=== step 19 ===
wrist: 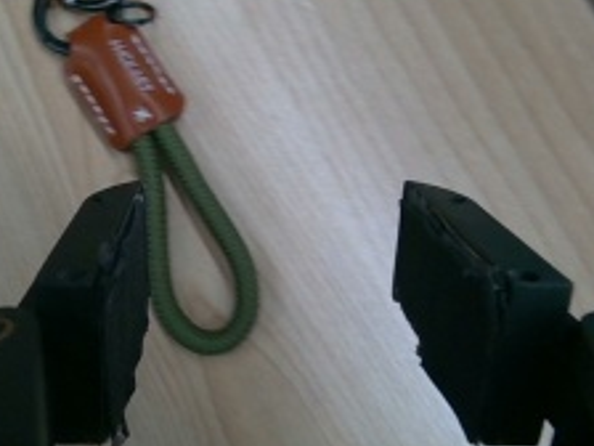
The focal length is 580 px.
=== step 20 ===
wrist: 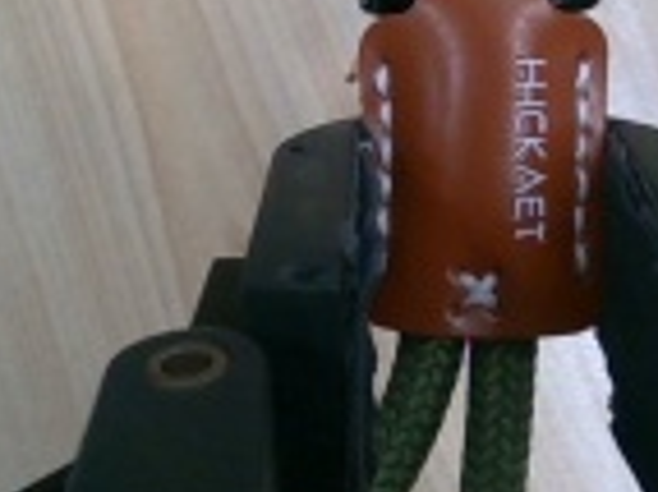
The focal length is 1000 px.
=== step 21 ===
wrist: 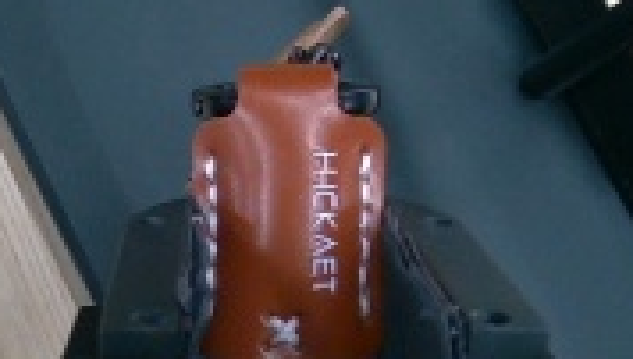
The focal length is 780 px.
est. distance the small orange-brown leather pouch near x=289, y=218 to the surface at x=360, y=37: 6.0 inches
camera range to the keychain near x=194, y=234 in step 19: 6.7 inches
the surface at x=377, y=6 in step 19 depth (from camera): 7.3 inches
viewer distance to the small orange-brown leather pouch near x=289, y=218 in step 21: 3.5 inches
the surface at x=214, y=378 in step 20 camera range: 2.7 inches
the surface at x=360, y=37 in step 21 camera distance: 9.2 inches
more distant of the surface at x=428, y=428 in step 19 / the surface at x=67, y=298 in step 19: the surface at x=428, y=428 in step 19
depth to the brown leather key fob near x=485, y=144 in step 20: 3.4 inches
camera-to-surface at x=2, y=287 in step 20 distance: 8.0 inches
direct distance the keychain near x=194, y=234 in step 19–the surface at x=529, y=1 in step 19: 5.2 inches
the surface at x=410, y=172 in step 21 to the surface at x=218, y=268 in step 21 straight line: 5.6 inches
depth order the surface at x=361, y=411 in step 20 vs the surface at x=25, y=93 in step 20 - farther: the surface at x=25, y=93 in step 20
